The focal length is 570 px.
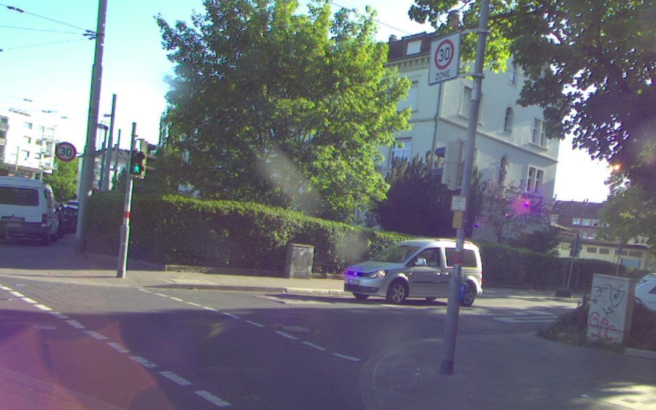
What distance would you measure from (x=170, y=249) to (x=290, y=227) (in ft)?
12.5

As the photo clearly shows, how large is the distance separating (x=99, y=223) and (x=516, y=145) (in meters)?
30.3

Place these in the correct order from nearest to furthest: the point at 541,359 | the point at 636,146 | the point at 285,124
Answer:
the point at 541,359 → the point at 636,146 → the point at 285,124

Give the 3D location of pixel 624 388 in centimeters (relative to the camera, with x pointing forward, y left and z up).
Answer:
(692, -389, -231)

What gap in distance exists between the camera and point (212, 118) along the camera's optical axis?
2086 centimetres

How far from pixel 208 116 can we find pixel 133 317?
1289 centimetres

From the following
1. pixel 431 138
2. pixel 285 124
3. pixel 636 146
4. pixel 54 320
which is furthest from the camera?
pixel 431 138

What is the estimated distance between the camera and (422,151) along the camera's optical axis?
118ft

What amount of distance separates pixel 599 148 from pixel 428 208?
824 inches

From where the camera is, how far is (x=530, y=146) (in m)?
41.0

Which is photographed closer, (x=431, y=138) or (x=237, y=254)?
(x=237, y=254)

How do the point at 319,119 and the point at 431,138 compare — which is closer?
the point at 319,119

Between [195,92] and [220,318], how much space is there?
13776 mm

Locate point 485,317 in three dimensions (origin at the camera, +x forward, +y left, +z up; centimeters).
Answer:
(1446, -411, -283)

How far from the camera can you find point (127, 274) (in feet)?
49.6

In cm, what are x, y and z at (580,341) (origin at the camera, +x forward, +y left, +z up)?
(1058, -495, -258)

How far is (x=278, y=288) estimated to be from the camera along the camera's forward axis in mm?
15761

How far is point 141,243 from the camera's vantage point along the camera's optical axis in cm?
1645

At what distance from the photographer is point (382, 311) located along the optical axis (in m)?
13.4

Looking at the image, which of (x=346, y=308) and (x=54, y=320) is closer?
(x=54, y=320)

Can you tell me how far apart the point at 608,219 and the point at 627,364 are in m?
39.3

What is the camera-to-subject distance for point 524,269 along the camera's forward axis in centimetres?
2645

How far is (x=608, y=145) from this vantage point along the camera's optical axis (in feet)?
32.1
